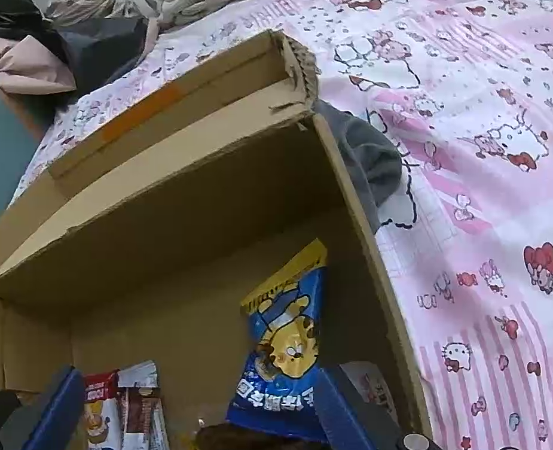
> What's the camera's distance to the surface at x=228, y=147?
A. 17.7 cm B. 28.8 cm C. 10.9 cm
A. 17.7 cm
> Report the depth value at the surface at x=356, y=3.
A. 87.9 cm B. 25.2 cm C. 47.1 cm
C. 47.1 cm
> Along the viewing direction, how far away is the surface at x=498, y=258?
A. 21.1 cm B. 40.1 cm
A. 21.1 cm
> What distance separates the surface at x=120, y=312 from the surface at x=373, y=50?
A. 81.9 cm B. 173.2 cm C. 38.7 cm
C. 38.7 cm
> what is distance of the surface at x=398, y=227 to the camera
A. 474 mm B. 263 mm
B. 263 mm
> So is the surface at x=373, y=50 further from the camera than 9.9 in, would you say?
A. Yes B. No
A. Yes
